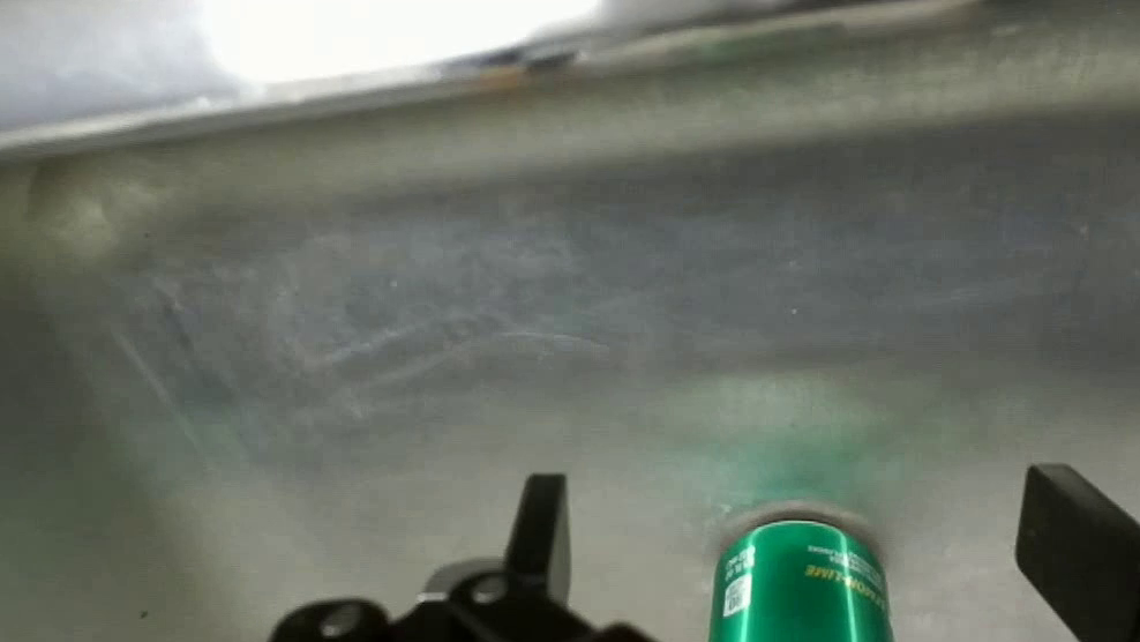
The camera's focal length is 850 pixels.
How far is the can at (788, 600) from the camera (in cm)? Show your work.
Physical size ~ 4.9 cm
Edge pixels: (712, 607), (888, 591)
Size in the image = sqrt((888 - 712)**2 + (607 - 591)**2) = 177 px
Depth = focal length * physical size / size in the image = 850 * 4.9 / 177 = 23.5 cm
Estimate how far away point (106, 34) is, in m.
0.191
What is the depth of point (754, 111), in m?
0.196
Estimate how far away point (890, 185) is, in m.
0.201
